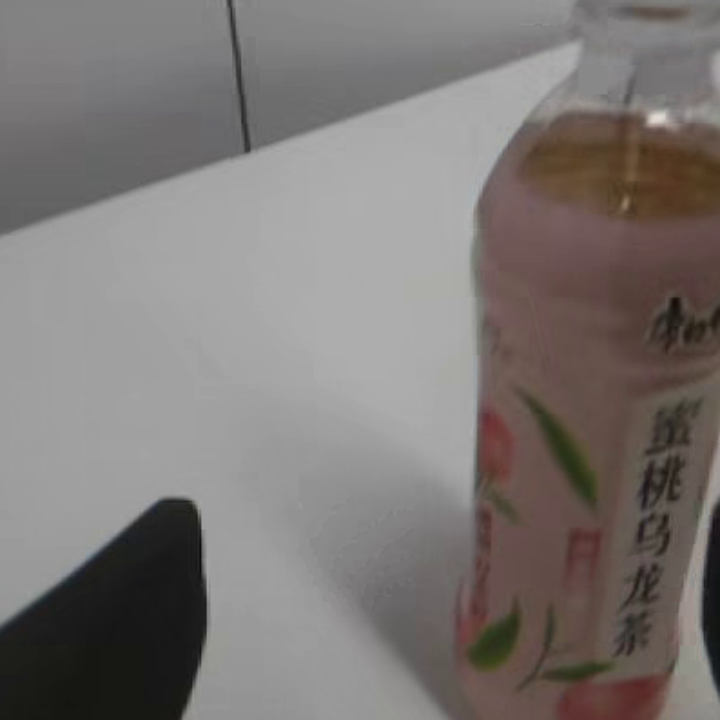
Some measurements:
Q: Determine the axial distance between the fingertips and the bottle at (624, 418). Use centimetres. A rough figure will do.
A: 7 cm
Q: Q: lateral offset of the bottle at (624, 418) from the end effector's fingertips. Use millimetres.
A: Right by 37 mm
